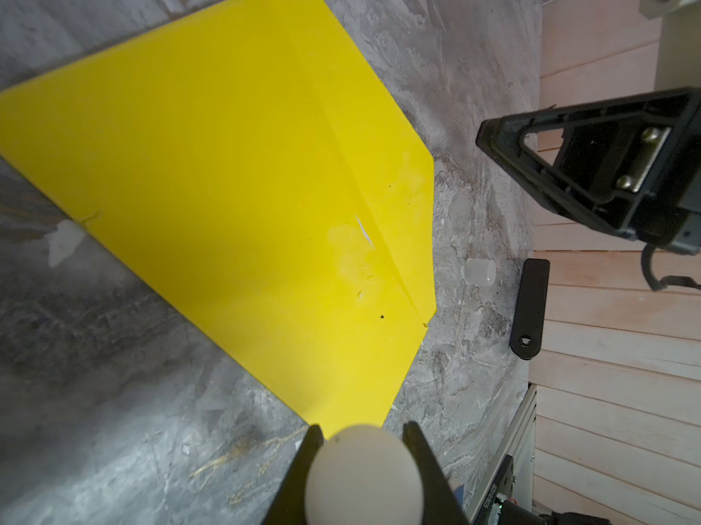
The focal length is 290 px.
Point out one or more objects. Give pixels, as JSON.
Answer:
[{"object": "glue stick", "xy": [362, 473]}]

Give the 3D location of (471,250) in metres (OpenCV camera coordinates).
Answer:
(0.131, -0.012, 0.313)

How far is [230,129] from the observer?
12.0cm

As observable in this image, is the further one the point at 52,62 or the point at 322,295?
the point at 322,295

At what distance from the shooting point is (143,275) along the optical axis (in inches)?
3.97

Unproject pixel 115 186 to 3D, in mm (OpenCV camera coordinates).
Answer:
(-72, -22, 95)

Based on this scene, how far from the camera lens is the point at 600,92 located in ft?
1.671

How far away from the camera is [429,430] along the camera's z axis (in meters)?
0.260

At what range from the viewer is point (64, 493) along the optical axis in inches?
3.50

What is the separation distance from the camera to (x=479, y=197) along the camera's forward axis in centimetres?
32.4

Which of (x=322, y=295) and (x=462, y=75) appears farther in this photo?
(x=462, y=75)

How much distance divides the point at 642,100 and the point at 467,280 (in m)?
0.192

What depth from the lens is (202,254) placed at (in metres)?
0.114

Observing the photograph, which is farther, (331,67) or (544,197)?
(544,197)

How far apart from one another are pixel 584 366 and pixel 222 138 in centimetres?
73.8

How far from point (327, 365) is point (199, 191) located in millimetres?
103

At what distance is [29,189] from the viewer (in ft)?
0.271

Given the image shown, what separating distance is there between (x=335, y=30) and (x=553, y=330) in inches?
26.49
